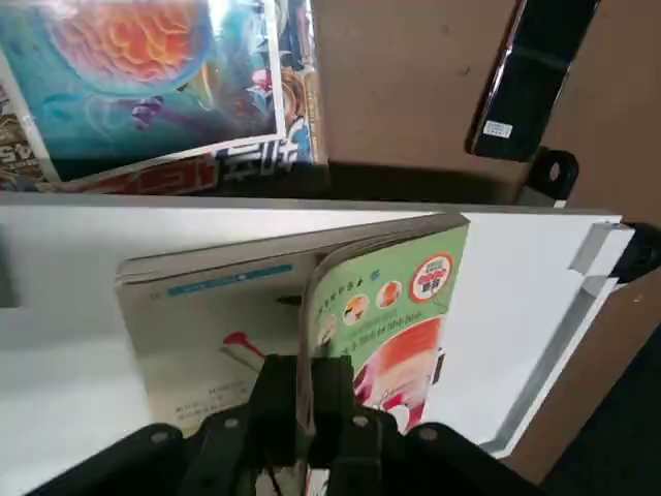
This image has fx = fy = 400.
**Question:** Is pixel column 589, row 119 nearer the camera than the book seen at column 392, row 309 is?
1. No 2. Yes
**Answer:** 1. No

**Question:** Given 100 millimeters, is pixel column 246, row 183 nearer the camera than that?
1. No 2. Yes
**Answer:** 1. No

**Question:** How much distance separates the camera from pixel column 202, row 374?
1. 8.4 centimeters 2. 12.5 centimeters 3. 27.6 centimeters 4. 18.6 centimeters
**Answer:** 4. 18.6 centimeters

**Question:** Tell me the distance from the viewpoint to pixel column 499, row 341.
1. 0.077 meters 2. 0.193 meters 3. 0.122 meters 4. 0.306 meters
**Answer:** 4. 0.306 meters

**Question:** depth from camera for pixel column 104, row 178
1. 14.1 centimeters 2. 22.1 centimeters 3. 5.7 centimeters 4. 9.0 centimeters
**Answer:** 2. 22.1 centimeters

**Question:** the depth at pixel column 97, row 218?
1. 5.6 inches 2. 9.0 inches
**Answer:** 1. 5.6 inches

